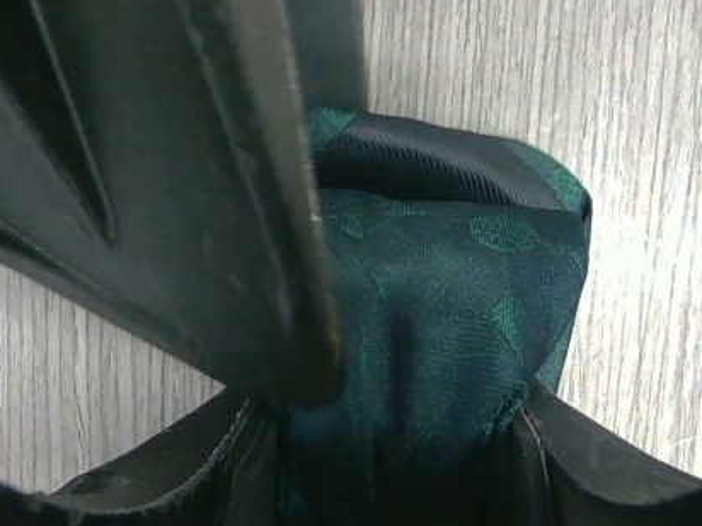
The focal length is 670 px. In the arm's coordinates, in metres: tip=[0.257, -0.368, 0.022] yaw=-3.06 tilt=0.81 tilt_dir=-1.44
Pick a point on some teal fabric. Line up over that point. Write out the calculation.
Teal fabric: pixel (459, 291)
Going straight down, the gripper lands at: (390, 356)
Offset right in the image: about 0.013 m
Offset up in the image: about 0.019 m
Image right, in the arm's axes = (cos(yaw), sin(yaw)) = (cos(-3.06), sin(-3.06)) = (-0.997, -0.082)
Image up, in the arm's axes = (-sin(yaw), cos(yaw)) = (0.082, -0.997)
Move = offset right * image right + offset up * image up = 0.013 * (-0.997, -0.082) + 0.019 * (0.082, -0.997) = (-0.011, -0.020) m
Target = tip + move = (0.257, -0.368) + (-0.011, -0.020) = (0.246, -0.388) m
Length of the move = sqrt((-0.011)^2 + (-0.020)^2) = 0.023 m
Lined up to begin with (within 0.02 m)? 0.023 >= 0.02, so no
